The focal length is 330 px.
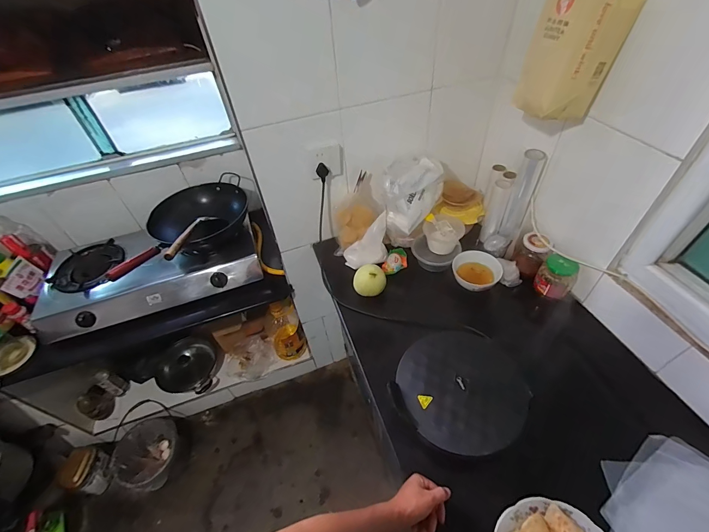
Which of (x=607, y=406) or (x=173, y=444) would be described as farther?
(x=173, y=444)

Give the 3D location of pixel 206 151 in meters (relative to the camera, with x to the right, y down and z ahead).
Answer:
(-0.605, -0.468, 1.364)

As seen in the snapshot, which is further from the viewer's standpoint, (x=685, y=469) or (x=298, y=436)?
(x=298, y=436)

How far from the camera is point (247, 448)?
1.526 meters

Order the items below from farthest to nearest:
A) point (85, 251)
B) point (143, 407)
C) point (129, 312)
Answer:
point (143, 407) > point (85, 251) > point (129, 312)

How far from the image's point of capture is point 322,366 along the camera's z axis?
1709mm

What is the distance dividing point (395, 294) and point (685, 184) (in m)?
0.730

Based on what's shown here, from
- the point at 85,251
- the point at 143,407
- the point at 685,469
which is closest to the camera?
the point at 685,469

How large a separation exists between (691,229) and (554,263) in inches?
10.10

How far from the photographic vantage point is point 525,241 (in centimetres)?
88.8

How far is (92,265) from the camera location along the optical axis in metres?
1.272

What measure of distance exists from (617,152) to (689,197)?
0.150 metres

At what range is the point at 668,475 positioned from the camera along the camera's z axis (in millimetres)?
592

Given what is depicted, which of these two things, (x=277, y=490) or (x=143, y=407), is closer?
(x=277, y=490)

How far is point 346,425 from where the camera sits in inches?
59.16

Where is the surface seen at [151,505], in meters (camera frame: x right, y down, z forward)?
(-0.842, 0.990, 1.379)

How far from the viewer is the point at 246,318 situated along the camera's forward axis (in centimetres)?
157.4

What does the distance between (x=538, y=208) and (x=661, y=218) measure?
0.288 m

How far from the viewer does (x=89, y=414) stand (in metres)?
1.492

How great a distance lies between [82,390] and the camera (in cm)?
144.6

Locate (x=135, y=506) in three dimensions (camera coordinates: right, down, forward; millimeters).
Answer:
(-898, 989, 1368)

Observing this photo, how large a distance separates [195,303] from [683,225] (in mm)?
1378

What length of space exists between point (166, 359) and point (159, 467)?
483mm
